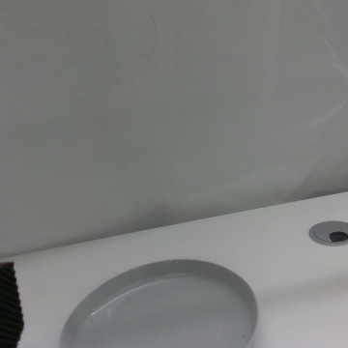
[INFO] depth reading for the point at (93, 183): 60.6 cm
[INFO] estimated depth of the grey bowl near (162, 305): 45.6 cm
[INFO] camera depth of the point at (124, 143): 59.1 cm
